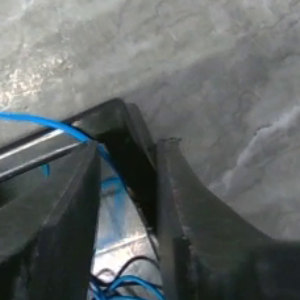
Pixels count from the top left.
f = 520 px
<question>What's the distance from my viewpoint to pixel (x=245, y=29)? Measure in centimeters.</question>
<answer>Around 21.6 cm.</answer>
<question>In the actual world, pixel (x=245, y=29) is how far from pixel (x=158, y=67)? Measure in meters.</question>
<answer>Around 0.040 m.</answer>
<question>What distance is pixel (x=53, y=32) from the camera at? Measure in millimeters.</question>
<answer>Around 224 mm.</answer>
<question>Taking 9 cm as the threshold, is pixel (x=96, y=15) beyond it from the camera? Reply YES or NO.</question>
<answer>YES.</answer>
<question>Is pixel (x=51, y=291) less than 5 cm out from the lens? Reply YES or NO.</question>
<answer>NO.</answer>
